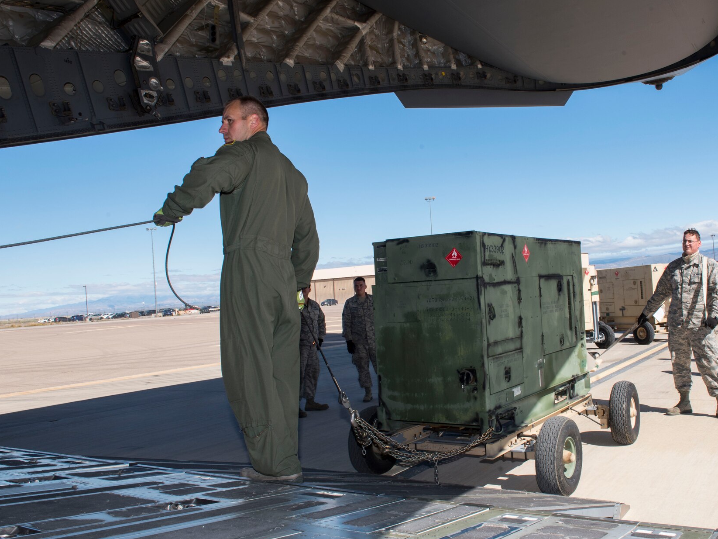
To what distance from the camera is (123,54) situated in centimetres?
632

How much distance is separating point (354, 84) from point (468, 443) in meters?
6.31

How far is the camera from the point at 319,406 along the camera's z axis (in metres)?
9.42

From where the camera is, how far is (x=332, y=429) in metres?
7.92

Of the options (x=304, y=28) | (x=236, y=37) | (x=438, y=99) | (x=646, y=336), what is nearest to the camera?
(x=236, y=37)

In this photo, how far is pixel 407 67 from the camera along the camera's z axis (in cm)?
982

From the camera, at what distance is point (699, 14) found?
7.36 meters

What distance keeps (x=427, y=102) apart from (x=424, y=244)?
6294 millimetres

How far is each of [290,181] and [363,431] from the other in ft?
7.70

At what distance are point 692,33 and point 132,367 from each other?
16.0 meters

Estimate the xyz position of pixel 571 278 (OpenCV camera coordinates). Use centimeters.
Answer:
(225, 10, 608)

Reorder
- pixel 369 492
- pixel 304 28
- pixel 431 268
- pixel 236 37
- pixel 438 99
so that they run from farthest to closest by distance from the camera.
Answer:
pixel 438 99
pixel 304 28
pixel 236 37
pixel 431 268
pixel 369 492

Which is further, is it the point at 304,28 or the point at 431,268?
the point at 304,28

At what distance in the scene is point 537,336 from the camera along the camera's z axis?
5.26m

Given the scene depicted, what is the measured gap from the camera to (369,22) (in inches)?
351

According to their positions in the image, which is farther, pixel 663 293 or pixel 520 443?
pixel 663 293

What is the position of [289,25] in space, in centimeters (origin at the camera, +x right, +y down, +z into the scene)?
(-97, -341, 824)

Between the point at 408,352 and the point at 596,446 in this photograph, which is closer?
the point at 408,352

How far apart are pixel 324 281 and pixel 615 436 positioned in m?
65.0

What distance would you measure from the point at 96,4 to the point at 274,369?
4.72 m

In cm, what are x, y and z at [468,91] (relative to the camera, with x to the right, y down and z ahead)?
(203, -329, 1081)

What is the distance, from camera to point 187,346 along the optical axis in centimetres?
2376

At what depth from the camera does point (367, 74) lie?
930 centimetres
